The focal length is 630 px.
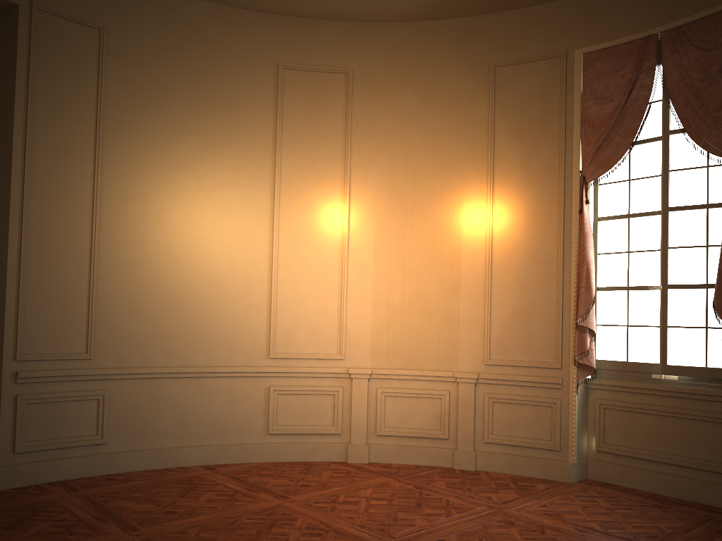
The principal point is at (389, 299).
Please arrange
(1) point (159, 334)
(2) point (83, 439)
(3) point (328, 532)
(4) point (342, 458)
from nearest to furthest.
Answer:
(3) point (328, 532), (2) point (83, 439), (1) point (159, 334), (4) point (342, 458)

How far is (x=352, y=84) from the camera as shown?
239 inches

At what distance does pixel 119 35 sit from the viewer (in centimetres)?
537

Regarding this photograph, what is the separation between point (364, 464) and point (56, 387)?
8.88 feet

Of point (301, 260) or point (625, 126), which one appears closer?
point (625, 126)

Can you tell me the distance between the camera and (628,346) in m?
5.32

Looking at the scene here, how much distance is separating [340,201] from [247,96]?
1302 mm

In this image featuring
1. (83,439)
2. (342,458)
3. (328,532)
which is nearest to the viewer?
(328,532)

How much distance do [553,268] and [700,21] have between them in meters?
2.21

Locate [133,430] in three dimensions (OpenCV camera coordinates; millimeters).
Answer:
(-2212, 1135, 5396)

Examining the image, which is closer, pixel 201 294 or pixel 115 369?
pixel 115 369

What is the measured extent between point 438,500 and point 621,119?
3429 mm

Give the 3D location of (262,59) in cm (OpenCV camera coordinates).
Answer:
(-121, -228, 594)

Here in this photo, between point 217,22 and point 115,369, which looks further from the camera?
point 217,22

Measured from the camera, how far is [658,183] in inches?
205

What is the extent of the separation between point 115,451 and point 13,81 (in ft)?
10.1

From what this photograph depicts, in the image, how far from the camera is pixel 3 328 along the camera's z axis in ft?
15.6

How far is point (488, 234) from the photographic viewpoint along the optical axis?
578 centimetres

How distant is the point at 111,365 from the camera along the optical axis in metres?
5.30

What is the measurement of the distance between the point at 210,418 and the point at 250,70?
3.27 metres

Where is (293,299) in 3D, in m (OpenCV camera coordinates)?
(-0.92, 0.00, 5.95)

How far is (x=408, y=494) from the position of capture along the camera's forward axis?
4856 mm

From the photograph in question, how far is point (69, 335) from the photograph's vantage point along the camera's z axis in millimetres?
5093
